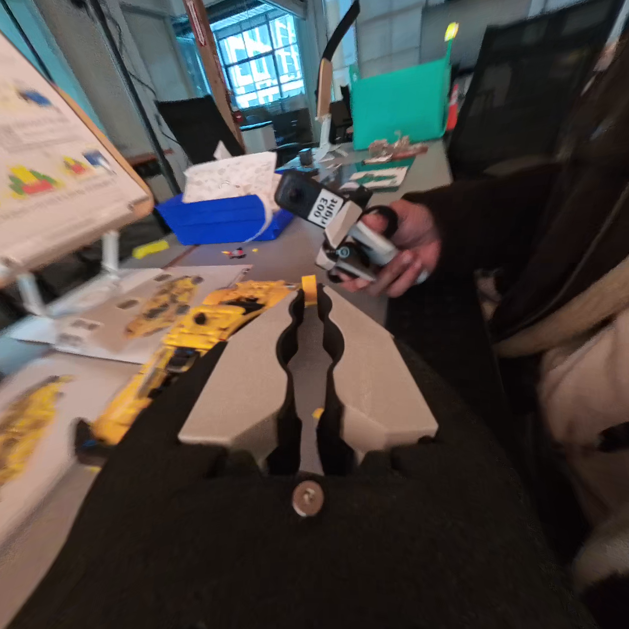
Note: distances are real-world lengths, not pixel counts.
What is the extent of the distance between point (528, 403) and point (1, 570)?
0.432 m

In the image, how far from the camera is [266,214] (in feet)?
1.711

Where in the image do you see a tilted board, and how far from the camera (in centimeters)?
(54, 149), 40.4 centimeters

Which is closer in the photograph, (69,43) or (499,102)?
(499,102)

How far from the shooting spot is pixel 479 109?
1.054 metres

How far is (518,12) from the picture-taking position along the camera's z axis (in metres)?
4.018

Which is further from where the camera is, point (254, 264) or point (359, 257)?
point (254, 264)

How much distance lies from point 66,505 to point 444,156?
1.207 metres

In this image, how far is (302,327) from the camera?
0.342 meters

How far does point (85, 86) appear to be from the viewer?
3314 mm

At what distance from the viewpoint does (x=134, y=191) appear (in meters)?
0.486

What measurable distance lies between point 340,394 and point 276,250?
1.648ft

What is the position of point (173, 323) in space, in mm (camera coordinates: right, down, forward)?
(-202, 12, 379)

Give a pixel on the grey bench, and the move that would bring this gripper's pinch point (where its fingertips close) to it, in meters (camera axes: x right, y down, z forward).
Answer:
[293, 252], offset (-0.043, -0.109, 0.371)

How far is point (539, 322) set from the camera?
0.254m

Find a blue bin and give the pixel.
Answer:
(221, 221)

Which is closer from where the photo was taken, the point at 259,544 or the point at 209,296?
the point at 259,544

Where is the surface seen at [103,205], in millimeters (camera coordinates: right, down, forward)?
(-350, -181, 437)

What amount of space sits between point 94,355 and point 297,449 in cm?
30.7

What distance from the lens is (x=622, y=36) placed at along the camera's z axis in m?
0.199

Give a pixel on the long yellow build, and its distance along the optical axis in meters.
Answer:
(190,333), 0.257 meters
